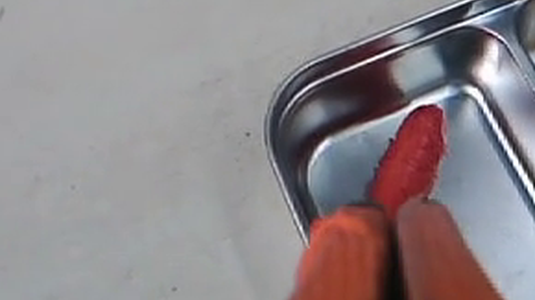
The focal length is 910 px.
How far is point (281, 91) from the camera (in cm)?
39.9
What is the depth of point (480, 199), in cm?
44.7
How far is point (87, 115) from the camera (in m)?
0.463
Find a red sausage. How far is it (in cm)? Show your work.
Location: (406, 173)
Edge pixels: (388, 149), (436, 173)
Size in the image = √((436 − 388)² + (173 − 149)²) = 54 px
Physical size ≈ 2.5 cm
Distance = focal length × physical size / size in the image = 910 × 2.5 / 54 = 42.1 cm
